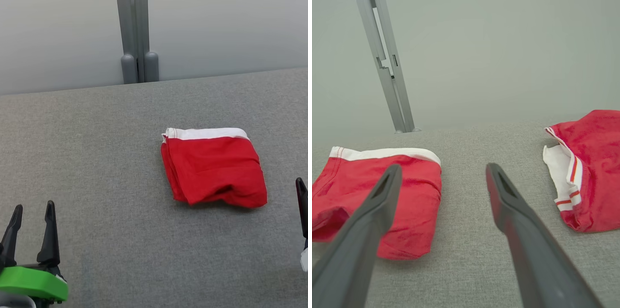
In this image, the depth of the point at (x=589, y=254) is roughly 21.3 cm.
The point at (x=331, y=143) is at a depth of 46.0 cm.
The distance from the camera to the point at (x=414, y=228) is 18.9 cm.
